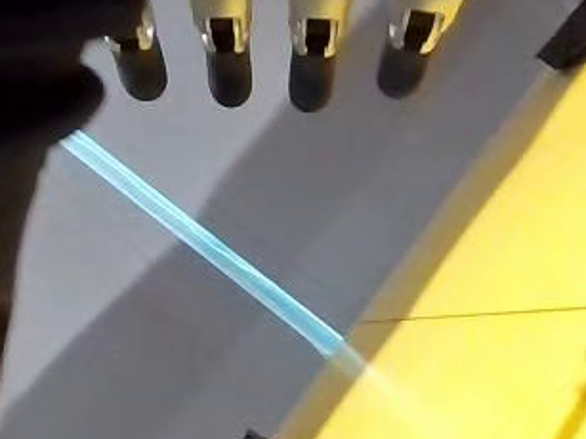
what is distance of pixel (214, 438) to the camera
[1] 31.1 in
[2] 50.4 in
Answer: [1]
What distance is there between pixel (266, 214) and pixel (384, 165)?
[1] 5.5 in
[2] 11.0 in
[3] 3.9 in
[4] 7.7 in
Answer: [4]
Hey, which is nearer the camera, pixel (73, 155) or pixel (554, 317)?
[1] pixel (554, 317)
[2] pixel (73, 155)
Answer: [1]
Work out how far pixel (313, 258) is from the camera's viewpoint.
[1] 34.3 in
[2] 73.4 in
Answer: [1]
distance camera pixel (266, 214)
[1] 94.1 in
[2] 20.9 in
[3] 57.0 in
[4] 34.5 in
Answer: [4]
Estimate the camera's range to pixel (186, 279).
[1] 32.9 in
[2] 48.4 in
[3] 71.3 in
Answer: [1]
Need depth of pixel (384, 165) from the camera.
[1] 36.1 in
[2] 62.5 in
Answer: [1]
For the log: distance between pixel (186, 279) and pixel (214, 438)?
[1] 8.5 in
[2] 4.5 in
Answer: [1]
